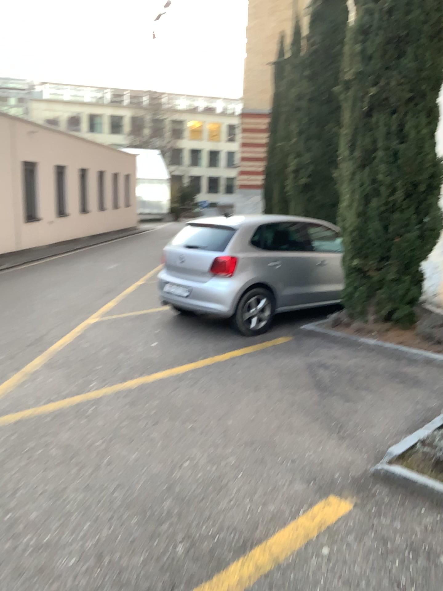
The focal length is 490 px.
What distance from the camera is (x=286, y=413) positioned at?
3.87 meters

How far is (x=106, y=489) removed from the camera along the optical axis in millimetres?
2773

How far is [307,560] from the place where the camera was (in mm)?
2252

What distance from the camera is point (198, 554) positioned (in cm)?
225

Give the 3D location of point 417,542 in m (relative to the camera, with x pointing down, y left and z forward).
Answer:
(1.23, -0.95, 2.39)

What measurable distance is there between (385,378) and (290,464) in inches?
80.4

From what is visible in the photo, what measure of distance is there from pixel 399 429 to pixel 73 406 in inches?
98.1

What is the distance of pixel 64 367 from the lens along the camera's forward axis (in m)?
4.88

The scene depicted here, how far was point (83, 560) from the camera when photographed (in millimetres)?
2215

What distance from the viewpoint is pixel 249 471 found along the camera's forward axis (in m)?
3.00

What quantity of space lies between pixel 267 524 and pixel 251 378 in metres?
2.26

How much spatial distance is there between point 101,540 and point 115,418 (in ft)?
4.57

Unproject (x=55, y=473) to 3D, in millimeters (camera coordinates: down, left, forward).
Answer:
(1093, 981, 2930)

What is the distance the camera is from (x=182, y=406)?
156 inches

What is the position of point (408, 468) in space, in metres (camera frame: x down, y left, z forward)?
(1.07, -1.12, 2.93)

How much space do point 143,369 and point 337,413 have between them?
6.47ft

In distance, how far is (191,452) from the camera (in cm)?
321
